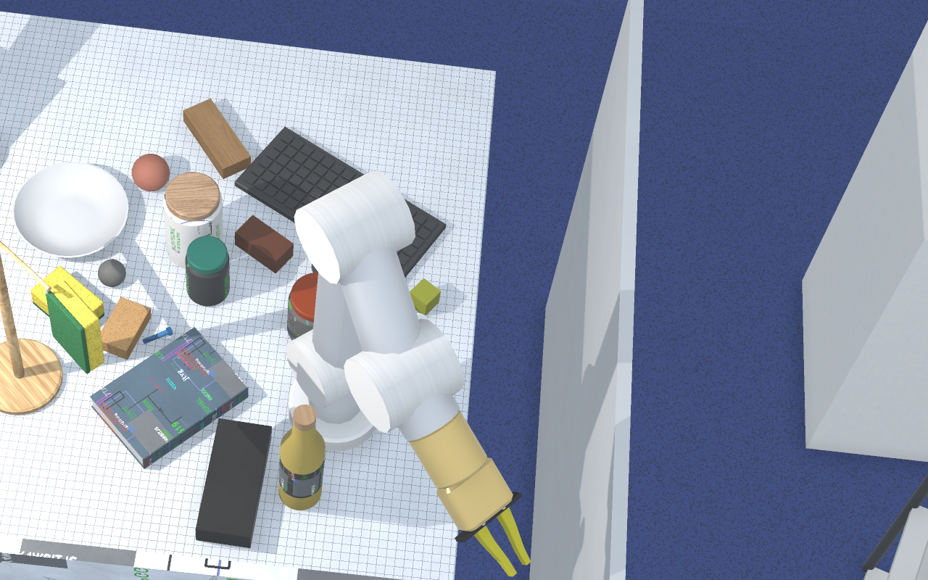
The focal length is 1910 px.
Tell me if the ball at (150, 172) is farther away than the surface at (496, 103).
No.
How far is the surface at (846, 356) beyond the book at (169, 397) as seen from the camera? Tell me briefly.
About 0.70 metres further away.
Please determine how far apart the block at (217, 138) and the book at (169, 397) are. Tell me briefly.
Roughly 0.45 metres.
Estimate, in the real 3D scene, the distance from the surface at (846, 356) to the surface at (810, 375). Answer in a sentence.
That's roughly 0.26 metres.
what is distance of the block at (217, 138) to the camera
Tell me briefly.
Looks like 2.92 metres.
